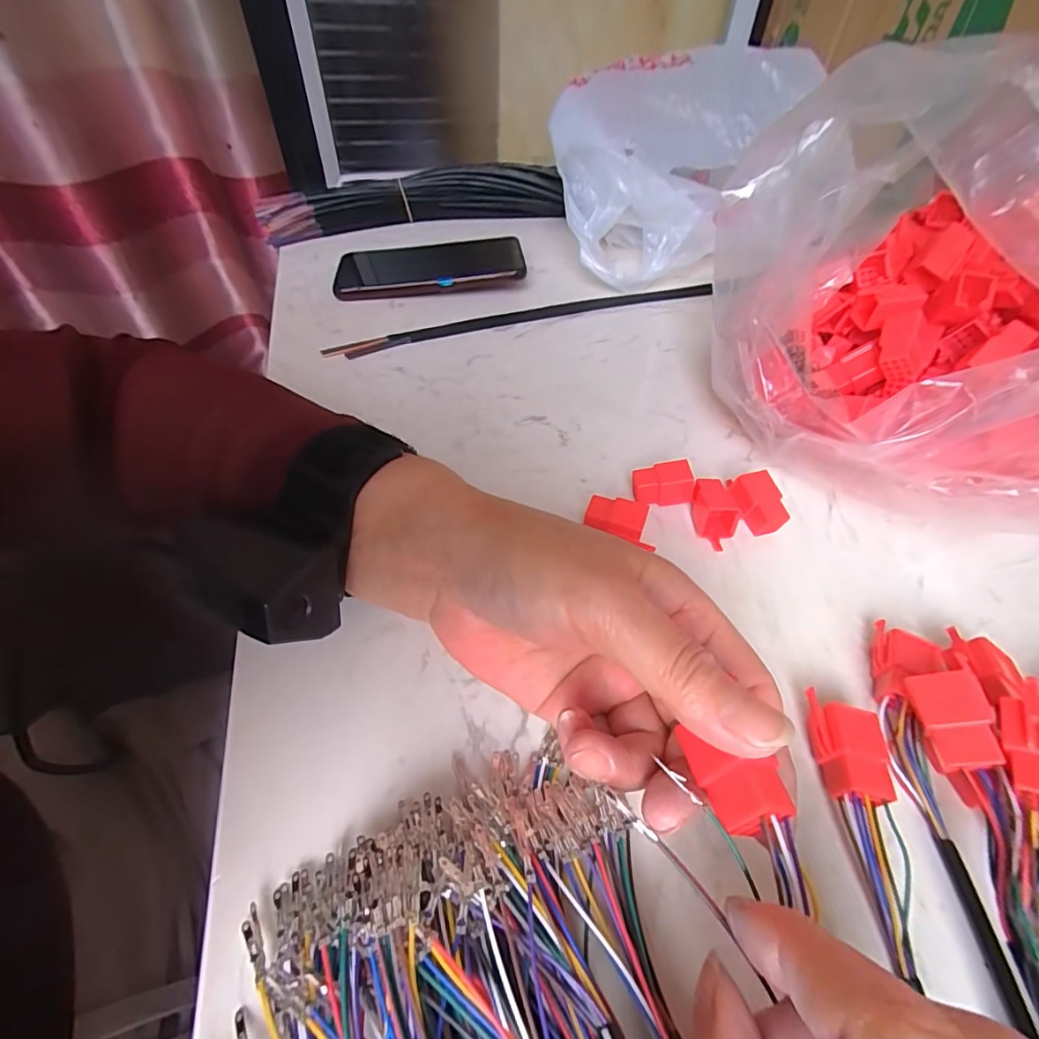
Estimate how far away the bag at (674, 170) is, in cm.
46.1
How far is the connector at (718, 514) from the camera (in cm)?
25.9
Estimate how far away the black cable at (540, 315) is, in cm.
39.9
